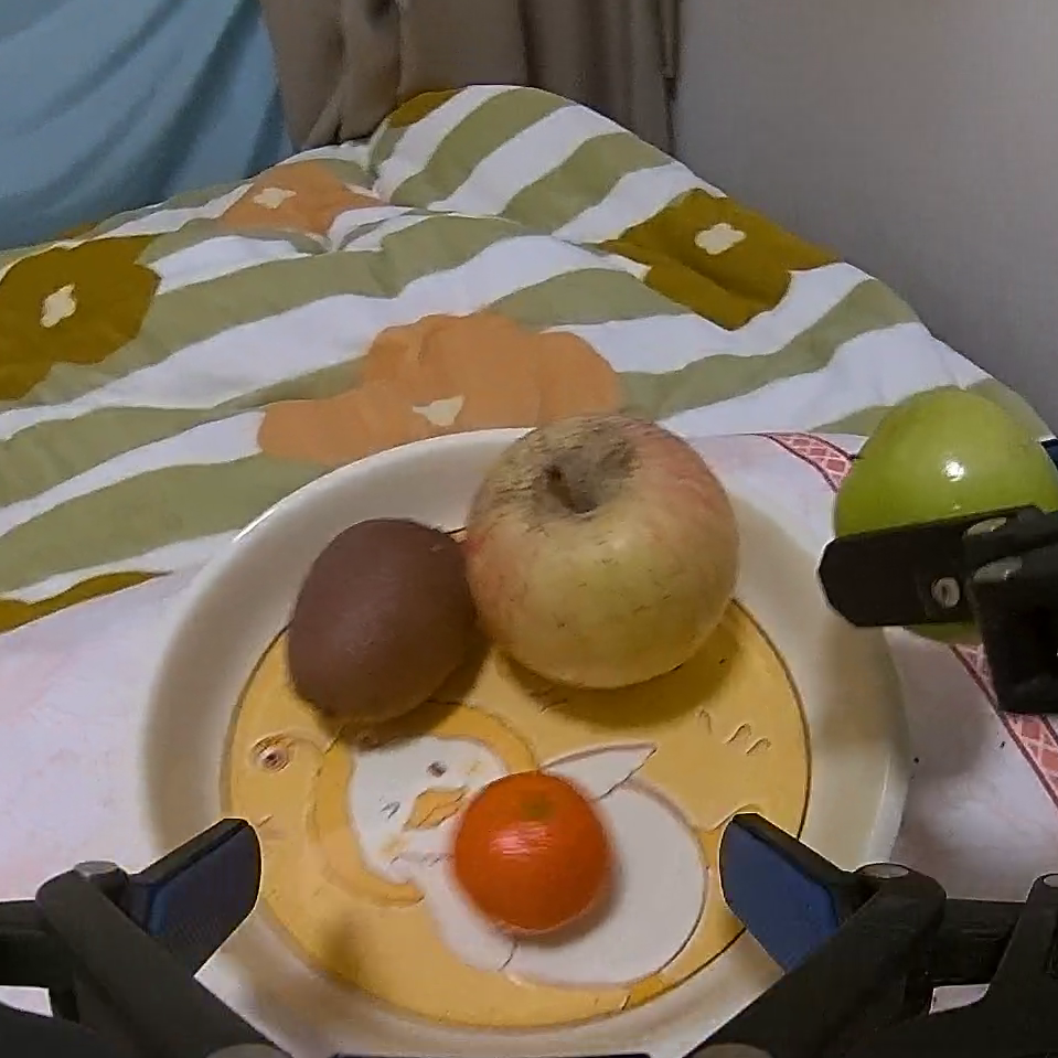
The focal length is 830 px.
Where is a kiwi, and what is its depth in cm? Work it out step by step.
Location: (383, 620)
Endpoints: (362, 522), (394, 717)
Span in pixels = √((394 - 362)² + (717 - 522)²) = 198 px
Actual span ≈ 5.6 cm
Distance = focal length · actual span / span in pixels = 830 · 5.6 / 198 = 23.5 cm
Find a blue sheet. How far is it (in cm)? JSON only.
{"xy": [64, 63], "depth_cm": 94.1}
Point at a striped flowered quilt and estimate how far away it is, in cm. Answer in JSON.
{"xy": [9, 436], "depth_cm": 65.4}
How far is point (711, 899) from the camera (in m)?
0.19
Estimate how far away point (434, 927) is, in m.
0.19
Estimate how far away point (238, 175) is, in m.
1.21
